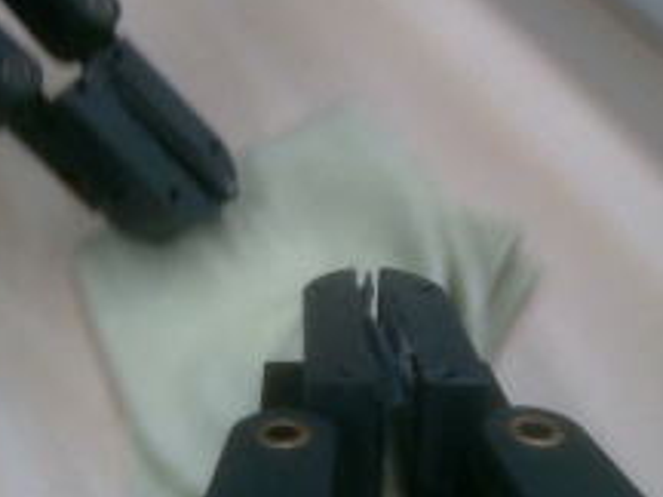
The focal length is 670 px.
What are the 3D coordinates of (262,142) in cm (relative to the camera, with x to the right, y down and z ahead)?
(-2.0, -3.0, 19.0)

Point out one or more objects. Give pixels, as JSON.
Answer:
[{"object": "cloth", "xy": [302, 265]}]

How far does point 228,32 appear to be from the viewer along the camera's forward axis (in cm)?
21.8

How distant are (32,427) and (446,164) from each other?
0.401 ft

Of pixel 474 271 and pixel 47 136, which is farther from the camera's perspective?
pixel 474 271

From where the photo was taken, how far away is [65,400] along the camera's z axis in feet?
0.49

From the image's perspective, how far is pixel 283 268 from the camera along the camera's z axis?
0.17 metres

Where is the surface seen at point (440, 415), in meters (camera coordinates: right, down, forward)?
(0.011, 0.018, 0.070)

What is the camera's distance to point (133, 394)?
149 millimetres

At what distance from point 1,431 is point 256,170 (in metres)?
0.09

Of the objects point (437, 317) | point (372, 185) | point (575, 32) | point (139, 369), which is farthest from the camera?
point (575, 32)

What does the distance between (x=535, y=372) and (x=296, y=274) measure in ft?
0.20

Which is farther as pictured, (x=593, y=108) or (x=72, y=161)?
(x=593, y=108)

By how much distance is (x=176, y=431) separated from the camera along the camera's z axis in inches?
5.66

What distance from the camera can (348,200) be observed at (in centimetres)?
17.6

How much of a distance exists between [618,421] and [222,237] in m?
0.10

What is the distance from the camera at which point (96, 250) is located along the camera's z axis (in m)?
0.17

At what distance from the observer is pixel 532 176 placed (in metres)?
0.18
